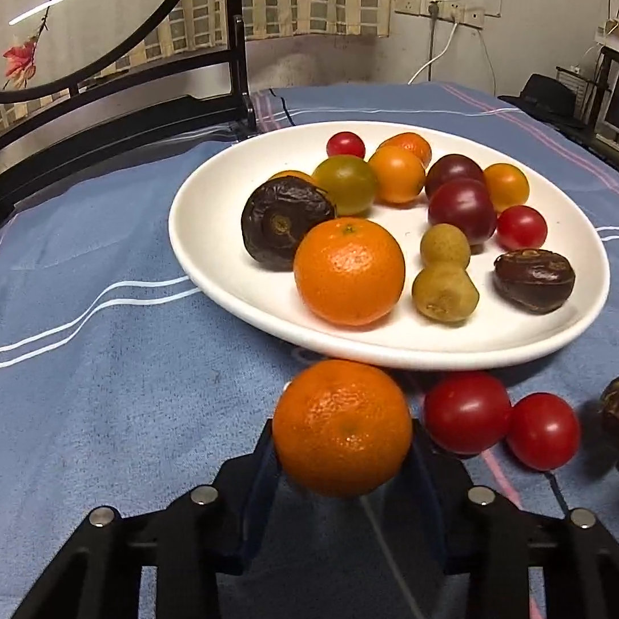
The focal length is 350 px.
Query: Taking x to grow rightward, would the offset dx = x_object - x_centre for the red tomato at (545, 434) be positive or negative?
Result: positive
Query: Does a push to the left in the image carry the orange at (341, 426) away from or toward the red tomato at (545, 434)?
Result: away from
